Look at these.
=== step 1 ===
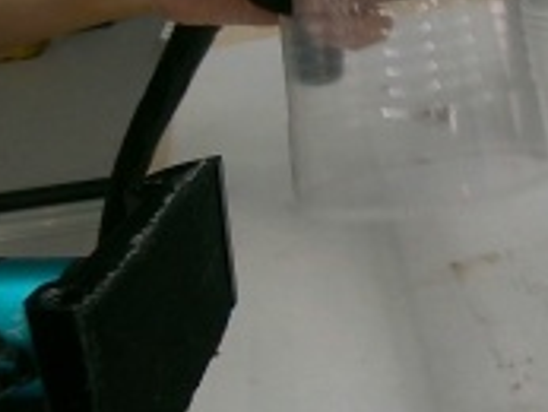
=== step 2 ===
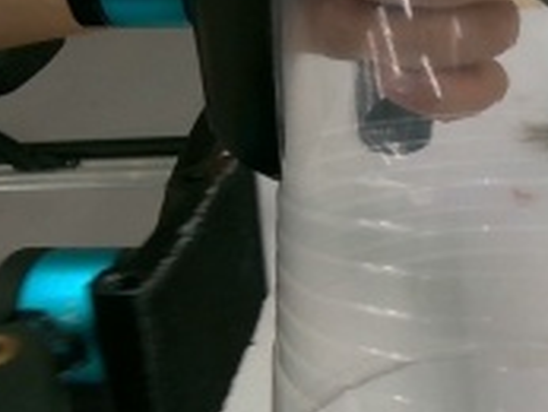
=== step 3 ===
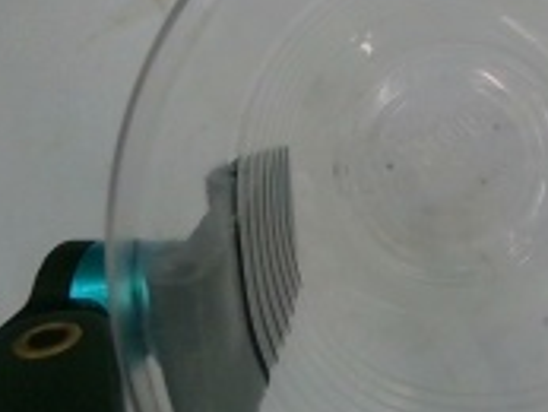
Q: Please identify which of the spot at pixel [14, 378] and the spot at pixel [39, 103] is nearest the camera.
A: the spot at pixel [14, 378]
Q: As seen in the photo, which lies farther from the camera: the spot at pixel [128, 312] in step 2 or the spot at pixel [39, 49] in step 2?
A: the spot at pixel [39, 49] in step 2
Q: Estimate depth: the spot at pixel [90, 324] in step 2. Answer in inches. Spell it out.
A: three inches
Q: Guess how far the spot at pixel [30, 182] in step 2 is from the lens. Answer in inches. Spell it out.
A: seventy-two inches
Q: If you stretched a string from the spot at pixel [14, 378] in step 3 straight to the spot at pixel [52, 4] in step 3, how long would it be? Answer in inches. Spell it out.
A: nine inches
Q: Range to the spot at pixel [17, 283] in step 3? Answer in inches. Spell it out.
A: nine inches
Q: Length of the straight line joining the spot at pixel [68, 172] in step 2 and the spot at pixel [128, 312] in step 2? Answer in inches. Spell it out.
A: seventy-two inches
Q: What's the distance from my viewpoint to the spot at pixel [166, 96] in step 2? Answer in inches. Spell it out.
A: eighty-one inches
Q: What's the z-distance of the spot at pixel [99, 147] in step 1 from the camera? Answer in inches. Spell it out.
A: eighty inches
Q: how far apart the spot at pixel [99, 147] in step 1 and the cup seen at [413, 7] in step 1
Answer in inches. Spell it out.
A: seventy-seven inches
